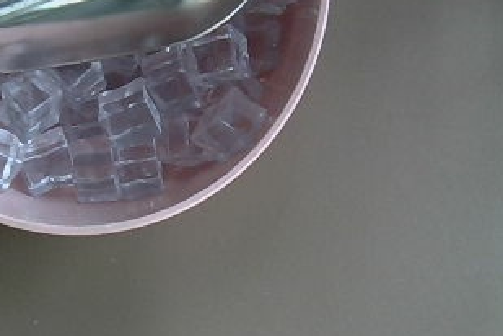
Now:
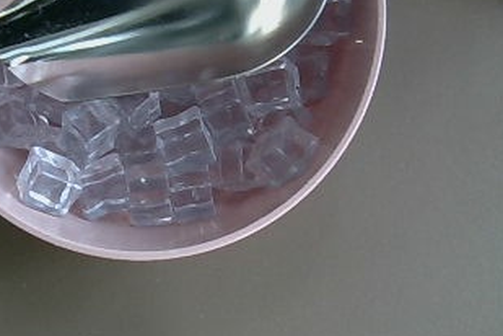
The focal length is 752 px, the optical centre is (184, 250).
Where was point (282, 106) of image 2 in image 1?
[228, 77]
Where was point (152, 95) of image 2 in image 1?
[94, 65]
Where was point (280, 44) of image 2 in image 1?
[222, 9]
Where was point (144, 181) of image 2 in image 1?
[89, 156]
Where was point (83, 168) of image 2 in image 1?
[26, 143]
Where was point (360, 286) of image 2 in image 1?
[319, 265]
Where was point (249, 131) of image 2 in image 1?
[197, 103]
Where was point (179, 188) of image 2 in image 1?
[125, 162]
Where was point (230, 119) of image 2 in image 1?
[178, 91]
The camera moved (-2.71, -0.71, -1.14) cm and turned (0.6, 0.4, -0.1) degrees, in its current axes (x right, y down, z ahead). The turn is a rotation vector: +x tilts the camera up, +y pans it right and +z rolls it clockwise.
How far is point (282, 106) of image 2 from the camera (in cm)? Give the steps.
In image 1: (228, 77)
Lens distortion: small
With the camera's turn undone = (228, 77) rotated by (-0.6, -0.4, 0.1) degrees = (223, 85)
Disparity in x = 223 − 282 = -59 px
Pixels from centre = 223 − 184 = 39 px
Depth = (focal length × move right − pixels from centre × move ahead) / disparity = (752 × (-2.71) − 39 × (-1.14)) / (-59) = (-2037.92 − (-44.46)) / (-59) = -1993.46 / (-59) = 33.8 cm
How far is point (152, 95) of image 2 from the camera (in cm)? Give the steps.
In image 1: (94, 65)
Lens distortion: small
With the camera's turn undone = (94, 65) rotated by (-0.6, -0.4, 0.1) degrees = (89, 73)
Disparity in x = 89 − 152 = -63 px
Pixels from centre = 89 − 184 = -95 px
Depth = (focal length × move right − pixels from centre × move ahead) / disparity = (752 × (-2.71) − (-95) × (-1.14)) / (-63) = (-2037.92 − 108.3) / (-63) = -2146.22 / (-63) = 34.1 cm
